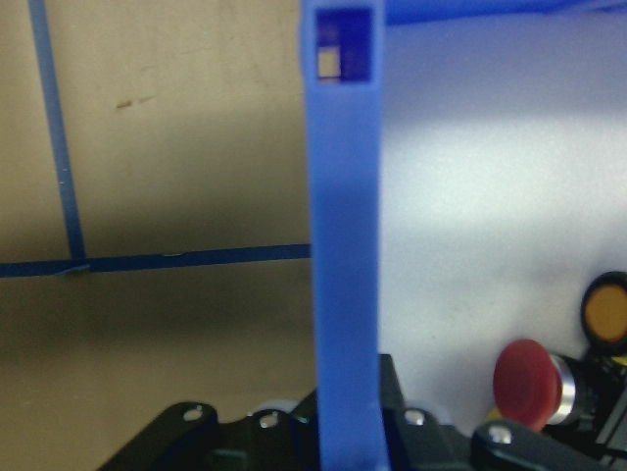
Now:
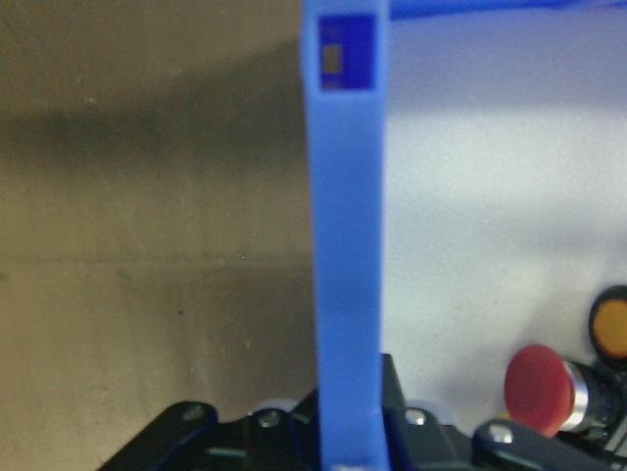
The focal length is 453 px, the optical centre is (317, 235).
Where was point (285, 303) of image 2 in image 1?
out of view
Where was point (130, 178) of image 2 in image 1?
out of view
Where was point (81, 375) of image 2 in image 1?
out of view
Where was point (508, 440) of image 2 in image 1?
on the gripper
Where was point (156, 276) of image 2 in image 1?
out of view
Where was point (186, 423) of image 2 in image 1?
on the gripper
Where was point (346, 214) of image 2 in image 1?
moved
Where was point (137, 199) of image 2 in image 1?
out of view
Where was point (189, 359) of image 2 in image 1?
out of view
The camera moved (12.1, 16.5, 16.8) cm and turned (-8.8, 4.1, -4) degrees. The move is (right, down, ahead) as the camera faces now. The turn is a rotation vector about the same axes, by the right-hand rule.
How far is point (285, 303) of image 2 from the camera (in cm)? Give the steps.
Match in image 1: out of view, so can't triangulate
Depth by eye ≈ 23.3 cm
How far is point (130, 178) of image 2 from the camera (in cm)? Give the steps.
Match in image 1: out of view, so can't triangulate
Depth by eye ≈ 20.6 cm
